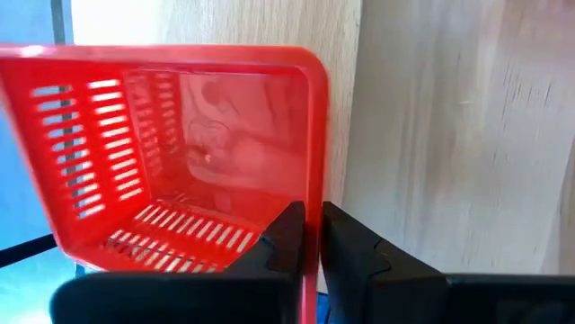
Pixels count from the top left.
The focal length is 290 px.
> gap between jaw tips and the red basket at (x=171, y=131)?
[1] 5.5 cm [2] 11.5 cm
[2]
